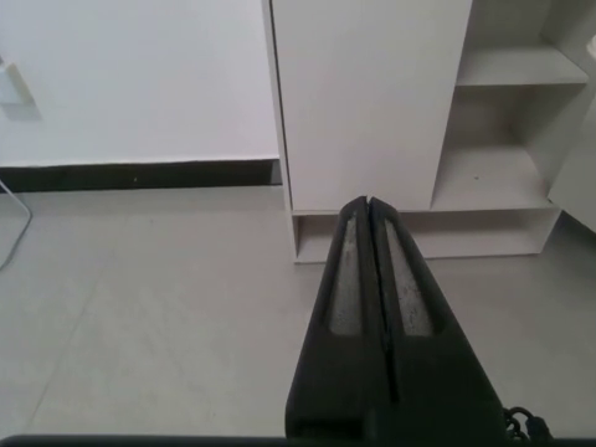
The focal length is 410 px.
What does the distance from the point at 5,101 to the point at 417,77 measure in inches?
28.88

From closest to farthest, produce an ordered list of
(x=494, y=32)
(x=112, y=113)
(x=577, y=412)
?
(x=577, y=412), (x=494, y=32), (x=112, y=113)

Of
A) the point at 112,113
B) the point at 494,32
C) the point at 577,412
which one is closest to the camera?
the point at 577,412

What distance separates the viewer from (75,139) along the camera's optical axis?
853 millimetres

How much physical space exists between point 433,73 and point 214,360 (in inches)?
20.11

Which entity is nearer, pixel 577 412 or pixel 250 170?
pixel 577 412

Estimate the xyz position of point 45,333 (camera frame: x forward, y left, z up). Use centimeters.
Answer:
(67.5, 40.2, -17.6)

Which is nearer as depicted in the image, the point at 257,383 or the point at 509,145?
the point at 257,383

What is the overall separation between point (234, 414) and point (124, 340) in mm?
219

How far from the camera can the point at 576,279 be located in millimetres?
694

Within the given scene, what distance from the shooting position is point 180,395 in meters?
0.588

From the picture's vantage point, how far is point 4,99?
0.779 metres

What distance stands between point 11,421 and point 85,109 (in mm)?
540

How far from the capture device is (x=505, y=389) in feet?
1.836

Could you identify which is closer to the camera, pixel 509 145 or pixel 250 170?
pixel 509 145

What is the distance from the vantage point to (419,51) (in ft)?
1.563

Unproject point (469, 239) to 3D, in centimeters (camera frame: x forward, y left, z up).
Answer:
(75.6, -33.0, -3.0)

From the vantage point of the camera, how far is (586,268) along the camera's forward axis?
27.89 inches

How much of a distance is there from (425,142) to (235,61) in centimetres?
38.7

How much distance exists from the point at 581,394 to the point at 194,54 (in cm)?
83.2

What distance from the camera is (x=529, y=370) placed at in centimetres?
57.9

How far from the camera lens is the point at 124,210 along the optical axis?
0.876 meters

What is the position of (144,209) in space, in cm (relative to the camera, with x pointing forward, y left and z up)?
(87.3, 31.9, 2.9)
